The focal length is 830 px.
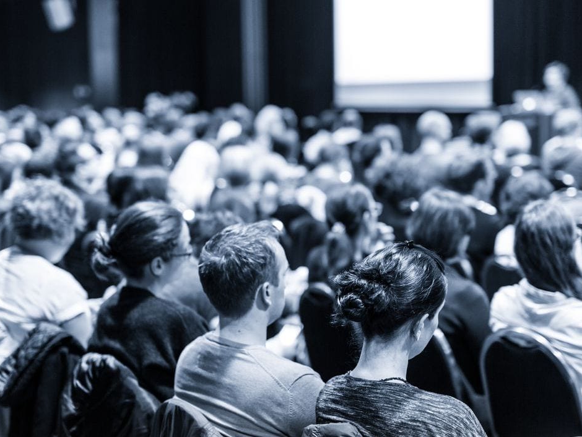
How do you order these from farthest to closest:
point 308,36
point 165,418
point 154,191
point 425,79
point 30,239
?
point 308,36 → point 425,79 → point 154,191 → point 30,239 → point 165,418

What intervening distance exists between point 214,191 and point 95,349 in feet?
10.9

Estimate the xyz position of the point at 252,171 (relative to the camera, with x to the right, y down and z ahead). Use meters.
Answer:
(-0.29, -0.36, 6.39)

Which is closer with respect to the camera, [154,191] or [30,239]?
[30,239]

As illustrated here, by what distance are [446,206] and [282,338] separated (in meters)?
0.84

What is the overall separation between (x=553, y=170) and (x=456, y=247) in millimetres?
4006

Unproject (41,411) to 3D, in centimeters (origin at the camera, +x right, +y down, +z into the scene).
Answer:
(-75, 58, 250)

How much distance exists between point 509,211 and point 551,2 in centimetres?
768

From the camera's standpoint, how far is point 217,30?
54.1ft

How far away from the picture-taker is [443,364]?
2647 millimetres

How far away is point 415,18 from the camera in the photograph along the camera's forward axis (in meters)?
12.1

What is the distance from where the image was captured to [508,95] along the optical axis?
37.9 feet

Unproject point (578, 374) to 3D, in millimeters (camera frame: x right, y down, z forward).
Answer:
(889, 482, 2562)

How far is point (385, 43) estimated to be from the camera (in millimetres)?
12818

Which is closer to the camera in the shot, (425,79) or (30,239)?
(30,239)

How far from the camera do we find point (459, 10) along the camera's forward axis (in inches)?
458

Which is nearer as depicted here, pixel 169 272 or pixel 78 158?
pixel 169 272

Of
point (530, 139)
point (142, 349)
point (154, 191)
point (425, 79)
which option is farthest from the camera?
point (425, 79)

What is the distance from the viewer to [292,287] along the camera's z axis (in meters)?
3.81

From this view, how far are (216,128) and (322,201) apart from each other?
4253 millimetres

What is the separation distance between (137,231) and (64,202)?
608 millimetres

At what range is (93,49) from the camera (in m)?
16.6

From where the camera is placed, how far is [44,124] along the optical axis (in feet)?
37.6
